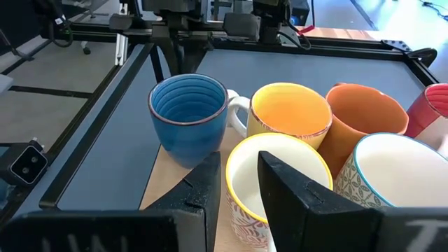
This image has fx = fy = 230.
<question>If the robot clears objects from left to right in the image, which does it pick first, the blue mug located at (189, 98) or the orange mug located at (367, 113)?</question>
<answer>the blue mug</answer>
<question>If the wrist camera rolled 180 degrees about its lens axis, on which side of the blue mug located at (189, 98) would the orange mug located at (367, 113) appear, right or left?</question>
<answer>left</answer>
